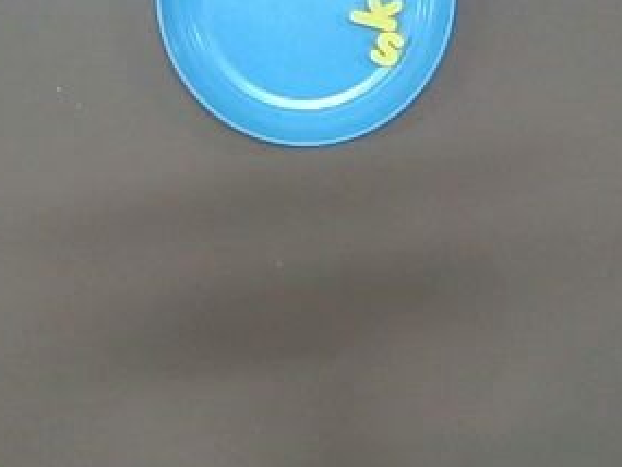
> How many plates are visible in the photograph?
There is one plate visible.
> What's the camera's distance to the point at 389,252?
0.631 m
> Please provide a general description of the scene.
A round blue plate is partly visible at the top of the view, with yellow letter-shaped pieces lying on it near its right side. The rest of the scene is a mostly bare, brownish-grey surface with soft shadows and a few tiny pale specks.
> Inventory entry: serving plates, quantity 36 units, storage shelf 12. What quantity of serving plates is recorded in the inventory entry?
36 units
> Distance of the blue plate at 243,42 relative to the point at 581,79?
0.241 m
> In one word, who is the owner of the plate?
Unknown
